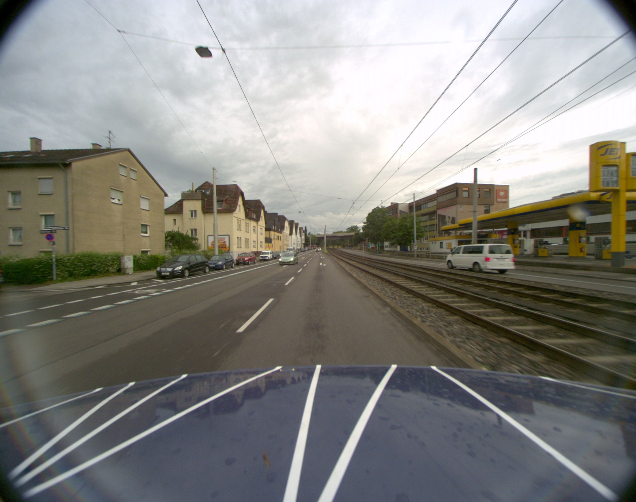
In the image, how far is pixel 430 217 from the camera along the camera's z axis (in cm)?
6466

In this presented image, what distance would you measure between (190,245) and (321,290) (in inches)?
963

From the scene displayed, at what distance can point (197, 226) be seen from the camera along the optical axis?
123 feet

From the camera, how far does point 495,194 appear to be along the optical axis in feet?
173

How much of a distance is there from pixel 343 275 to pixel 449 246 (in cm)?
3667

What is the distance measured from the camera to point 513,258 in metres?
12.9

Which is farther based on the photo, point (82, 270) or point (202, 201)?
point (202, 201)

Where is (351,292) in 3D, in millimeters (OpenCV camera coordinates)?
(1255, 1536, 8753)

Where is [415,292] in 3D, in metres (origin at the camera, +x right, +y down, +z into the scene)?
(4.00, 1.60, 9.24)

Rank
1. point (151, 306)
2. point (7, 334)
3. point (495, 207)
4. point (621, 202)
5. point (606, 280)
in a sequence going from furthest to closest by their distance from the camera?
point (495, 207) → point (621, 202) → point (606, 280) → point (151, 306) → point (7, 334)

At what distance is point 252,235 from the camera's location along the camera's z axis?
4688cm

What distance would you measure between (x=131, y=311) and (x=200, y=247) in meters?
29.0

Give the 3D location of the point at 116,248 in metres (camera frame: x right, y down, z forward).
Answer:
(-17.86, -0.42, 19.66)

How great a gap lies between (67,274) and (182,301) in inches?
423

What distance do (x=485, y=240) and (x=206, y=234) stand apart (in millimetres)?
47963

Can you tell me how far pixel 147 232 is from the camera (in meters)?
23.1

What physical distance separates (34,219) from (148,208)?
305 inches

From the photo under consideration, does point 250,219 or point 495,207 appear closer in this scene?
point 250,219

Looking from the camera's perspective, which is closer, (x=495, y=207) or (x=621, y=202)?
(x=621, y=202)

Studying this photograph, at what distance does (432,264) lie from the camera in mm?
25328

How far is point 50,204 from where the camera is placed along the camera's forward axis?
16.5 metres

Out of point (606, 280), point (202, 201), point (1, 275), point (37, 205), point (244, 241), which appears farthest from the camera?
point (244, 241)

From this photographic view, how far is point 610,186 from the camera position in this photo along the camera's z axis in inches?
553
